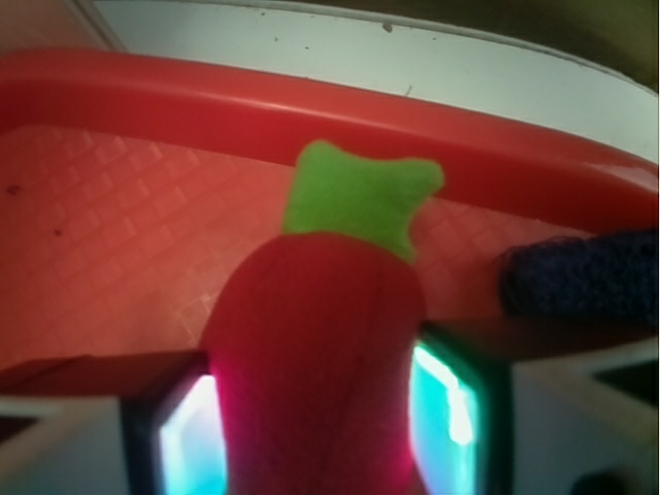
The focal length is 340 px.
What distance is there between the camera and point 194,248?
91mm

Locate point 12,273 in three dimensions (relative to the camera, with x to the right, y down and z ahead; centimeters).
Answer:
(-8.7, 0.6, 9.1)

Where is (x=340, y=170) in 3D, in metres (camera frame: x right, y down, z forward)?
(0.007, -0.020, 0.083)

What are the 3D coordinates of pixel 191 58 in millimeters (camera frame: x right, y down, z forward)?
(-40, -63, 107)

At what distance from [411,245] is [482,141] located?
0.030 metres

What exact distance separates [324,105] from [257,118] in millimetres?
17

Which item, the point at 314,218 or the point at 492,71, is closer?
the point at 314,218

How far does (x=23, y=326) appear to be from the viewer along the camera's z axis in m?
0.088

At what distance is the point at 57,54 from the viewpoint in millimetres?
86

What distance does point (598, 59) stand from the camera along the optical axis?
0.108 metres

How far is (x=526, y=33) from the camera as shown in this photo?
0.360 ft

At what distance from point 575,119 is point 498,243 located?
54mm

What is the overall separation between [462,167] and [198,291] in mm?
74

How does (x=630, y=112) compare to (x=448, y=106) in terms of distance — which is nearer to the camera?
(x=448, y=106)

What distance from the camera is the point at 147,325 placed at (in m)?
0.088

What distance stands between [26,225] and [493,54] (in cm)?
15.4

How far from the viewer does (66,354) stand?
0.087 m

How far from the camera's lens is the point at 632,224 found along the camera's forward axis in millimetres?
79

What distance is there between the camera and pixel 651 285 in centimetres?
6.9

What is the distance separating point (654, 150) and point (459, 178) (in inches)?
3.05
